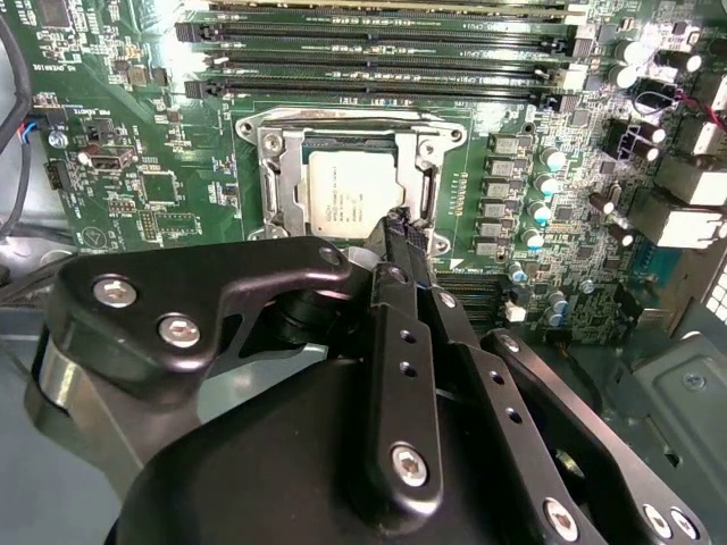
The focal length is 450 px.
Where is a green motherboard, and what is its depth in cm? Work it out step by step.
Location: (175, 107)
Endpoints: (48, 171), (657, 171)
Apparent size = 657 - 48 = 609 px
Real size ~ 28.5 cm
Distance from the camera = focal length * real size / apparent size = 450 * 28.5 / 609 = 21.1 cm
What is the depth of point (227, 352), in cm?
9.5
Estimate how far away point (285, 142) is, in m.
0.20
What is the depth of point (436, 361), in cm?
10.8
